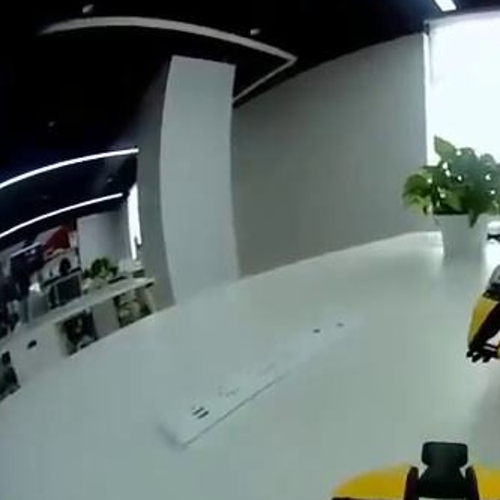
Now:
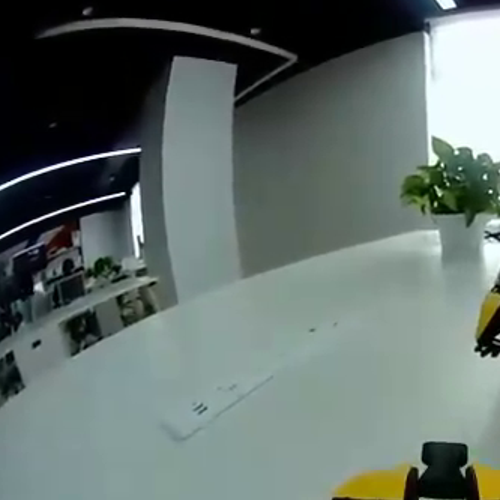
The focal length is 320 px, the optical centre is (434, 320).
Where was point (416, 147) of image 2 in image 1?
[416, 149]
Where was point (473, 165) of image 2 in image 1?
[476, 166]
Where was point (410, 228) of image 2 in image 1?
[412, 230]
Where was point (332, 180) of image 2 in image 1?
[331, 182]
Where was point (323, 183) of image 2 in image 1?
[322, 185]
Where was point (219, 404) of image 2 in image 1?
[221, 408]
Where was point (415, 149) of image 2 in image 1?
[414, 150]
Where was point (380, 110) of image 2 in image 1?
[379, 111]
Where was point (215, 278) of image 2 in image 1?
[213, 279]
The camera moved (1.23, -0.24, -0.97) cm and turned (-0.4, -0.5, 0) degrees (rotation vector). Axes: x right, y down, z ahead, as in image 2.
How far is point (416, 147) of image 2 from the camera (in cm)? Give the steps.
Match in image 1: (416, 149)
Lens distortion: too large to triangulate
Depth by eye ~ 217.9 cm
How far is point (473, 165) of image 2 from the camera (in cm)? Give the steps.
Match in image 1: (476, 166)
Lens distortion: too large to triangulate
Depth by eye ~ 86.8 cm
